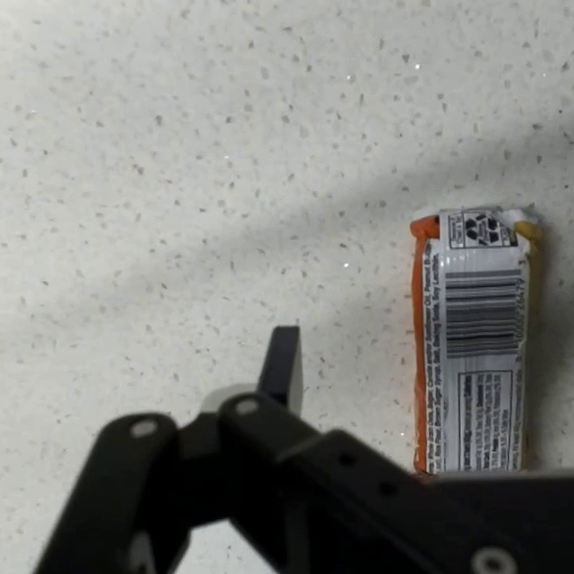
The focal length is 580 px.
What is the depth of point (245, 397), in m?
0.116
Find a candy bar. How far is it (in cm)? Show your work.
Location: (481, 320)
Edge pixels: (416, 340), (527, 340)
Size in the image = 527 − 416 = 111 px
True size ≈ 3.8 cm
Depth = focal length × true size ÷ size in the image = 580 × 3.8 ÷ 111 = 19.9 cm
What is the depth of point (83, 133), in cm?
21.0
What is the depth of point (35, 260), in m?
0.232
